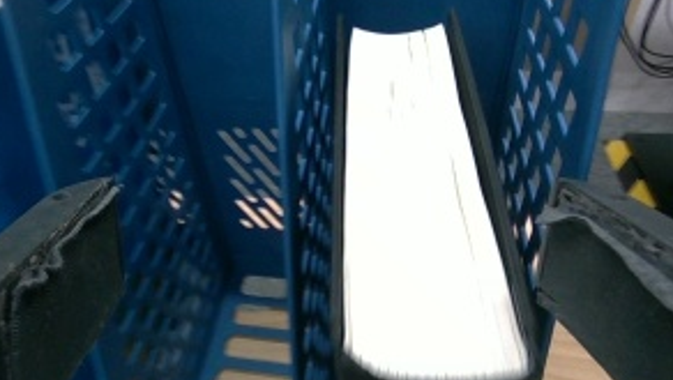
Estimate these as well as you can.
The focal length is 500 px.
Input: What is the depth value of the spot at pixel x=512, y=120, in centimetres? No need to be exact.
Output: Looks like 22 centimetres.
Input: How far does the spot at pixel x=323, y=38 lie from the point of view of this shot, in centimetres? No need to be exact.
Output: The spot at pixel x=323, y=38 sits about 21 centimetres away.
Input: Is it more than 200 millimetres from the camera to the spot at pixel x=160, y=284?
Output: Yes.
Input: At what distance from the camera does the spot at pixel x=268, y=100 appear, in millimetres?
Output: The camera is 256 millimetres from the spot at pixel x=268, y=100.
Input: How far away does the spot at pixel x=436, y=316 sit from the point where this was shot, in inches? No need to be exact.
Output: It's about 4 inches away.
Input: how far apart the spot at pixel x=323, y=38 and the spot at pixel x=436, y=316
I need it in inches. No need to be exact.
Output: approx 5 inches
